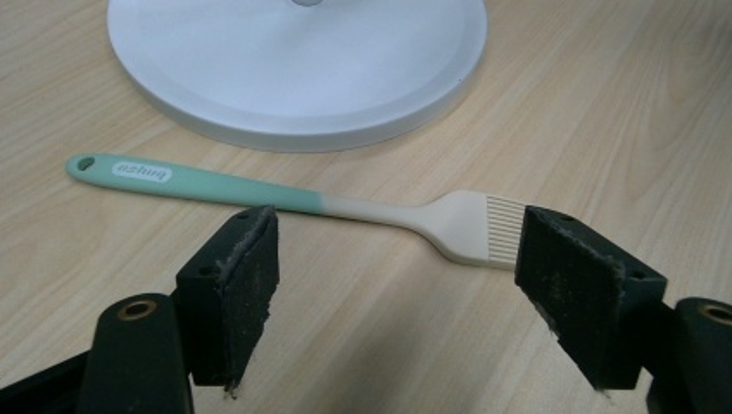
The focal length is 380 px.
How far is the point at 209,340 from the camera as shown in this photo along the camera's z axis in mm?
69

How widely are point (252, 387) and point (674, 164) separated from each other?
218 millimetres

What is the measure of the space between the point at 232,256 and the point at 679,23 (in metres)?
0.322

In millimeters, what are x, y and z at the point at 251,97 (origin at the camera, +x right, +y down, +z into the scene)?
(-54, -51, 175)

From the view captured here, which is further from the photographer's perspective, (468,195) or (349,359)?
(468,195)

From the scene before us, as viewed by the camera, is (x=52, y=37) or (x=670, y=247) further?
(x=52, y=37)

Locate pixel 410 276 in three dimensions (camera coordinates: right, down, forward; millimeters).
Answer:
(17, 27, 147)

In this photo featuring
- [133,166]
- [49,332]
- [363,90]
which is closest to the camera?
[49,332]

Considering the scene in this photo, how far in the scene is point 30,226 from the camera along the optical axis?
14.6 cm

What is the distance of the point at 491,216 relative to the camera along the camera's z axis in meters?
0.155

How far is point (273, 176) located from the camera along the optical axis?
0.543ft

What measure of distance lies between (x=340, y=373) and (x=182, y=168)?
104mm

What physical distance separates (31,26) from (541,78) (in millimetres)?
282

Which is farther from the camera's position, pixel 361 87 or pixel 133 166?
pixel 361 87

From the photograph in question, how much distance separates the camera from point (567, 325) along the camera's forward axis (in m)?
0.081

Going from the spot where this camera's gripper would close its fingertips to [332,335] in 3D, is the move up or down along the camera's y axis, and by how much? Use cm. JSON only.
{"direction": "down", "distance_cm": 3.9}

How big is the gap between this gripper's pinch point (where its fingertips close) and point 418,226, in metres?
0.041

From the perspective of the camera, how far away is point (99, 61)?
0.634 ft

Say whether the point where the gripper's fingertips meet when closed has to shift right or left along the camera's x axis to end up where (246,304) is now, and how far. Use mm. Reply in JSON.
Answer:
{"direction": "left", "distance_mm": 35}

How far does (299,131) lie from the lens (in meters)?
0.165

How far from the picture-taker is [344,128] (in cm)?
16.8

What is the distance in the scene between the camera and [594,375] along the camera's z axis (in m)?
0.072

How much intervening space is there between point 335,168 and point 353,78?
0.164 feet

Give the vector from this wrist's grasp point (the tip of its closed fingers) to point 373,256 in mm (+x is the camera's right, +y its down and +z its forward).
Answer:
(-7, 12, 37)

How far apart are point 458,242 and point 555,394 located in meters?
0.062

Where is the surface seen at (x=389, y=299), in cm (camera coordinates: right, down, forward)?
(0.9, 3.5, 14.2)

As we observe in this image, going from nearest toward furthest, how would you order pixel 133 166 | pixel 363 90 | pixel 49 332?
pixel 49 332 < pixel 133 166 < pixel 363 90
